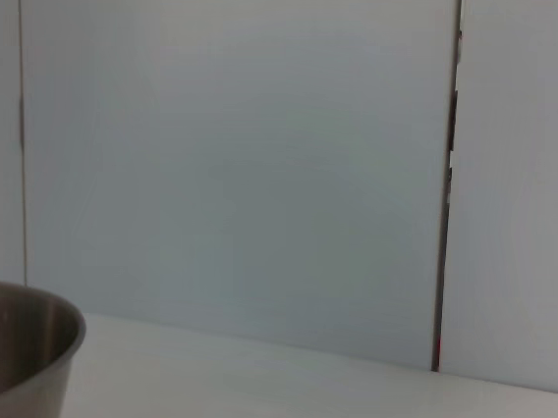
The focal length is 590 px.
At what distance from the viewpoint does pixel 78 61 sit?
21.42 inches

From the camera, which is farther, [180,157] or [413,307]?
[180,157]

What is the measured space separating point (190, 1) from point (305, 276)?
9.47 inches

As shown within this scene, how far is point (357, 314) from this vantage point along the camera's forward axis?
46.3 centimetres

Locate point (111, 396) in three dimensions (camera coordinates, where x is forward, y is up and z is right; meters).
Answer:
(0.389, -0.122, -0.108)

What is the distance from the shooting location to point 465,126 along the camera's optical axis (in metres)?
0.41

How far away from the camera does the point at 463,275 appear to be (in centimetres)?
42.6

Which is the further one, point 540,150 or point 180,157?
point 180,157

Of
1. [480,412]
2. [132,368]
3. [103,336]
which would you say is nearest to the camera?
[480,412]

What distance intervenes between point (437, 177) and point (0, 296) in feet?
0.94

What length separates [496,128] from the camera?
0.40 metres

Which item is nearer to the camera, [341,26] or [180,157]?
[341,26]

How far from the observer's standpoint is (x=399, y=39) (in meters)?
0.42

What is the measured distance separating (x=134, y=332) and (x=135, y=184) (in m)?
0.13

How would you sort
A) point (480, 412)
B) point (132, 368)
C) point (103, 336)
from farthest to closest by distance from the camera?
point (103, 336) > point (132, 368) > point (480, 412)

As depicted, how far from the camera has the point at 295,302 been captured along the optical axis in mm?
484

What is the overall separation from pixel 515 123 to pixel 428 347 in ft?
0.57

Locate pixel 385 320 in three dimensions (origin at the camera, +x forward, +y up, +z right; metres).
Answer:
(0.454, -0.086, 0.082)

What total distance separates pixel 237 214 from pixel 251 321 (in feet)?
0.30

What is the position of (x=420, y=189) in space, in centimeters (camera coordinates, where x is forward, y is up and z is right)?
(43.0, 1.4, 10.3)

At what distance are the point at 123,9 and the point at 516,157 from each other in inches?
13.47

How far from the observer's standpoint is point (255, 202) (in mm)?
486

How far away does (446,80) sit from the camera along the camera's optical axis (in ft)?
1.36
